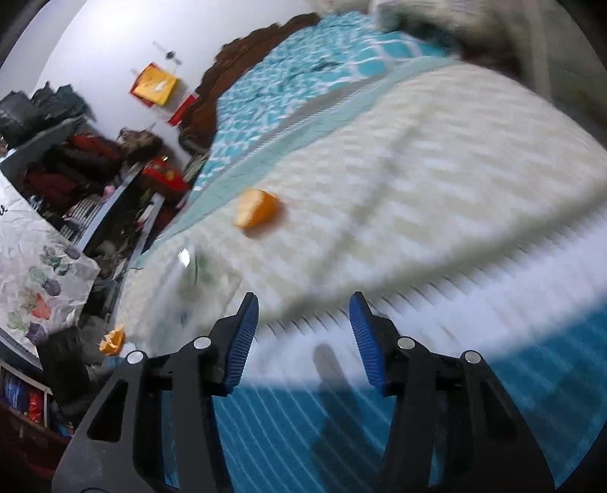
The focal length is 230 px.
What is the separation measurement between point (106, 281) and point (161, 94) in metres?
1.67

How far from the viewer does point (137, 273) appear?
687 millimetres

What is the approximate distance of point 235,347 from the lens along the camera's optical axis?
3.04 inches

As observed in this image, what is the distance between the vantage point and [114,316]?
86.8 centimetres

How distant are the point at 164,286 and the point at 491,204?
0.53 m

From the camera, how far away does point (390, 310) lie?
0.13 meters

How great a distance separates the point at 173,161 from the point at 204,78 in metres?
0.89

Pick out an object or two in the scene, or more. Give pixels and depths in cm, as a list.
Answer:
- orange scrap [256,209]: 27.3 cm

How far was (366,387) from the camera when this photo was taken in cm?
10.9

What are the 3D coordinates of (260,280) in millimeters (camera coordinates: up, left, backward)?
(-35, 40, -225)

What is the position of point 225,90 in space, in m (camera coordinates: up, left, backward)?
(1.378, 0.684, -1.680)

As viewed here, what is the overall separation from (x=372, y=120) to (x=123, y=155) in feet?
6.98

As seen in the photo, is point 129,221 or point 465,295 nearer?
point 465,295

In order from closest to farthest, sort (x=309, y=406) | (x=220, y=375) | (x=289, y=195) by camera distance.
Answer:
(x=220, y=375) → (x=309, y=406) → (x=289, y=195)

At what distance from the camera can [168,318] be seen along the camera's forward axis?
33.0cm

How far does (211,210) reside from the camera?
473mm

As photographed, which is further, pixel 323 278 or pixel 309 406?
pixel 323 278

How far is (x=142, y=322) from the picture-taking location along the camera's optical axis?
418 mm
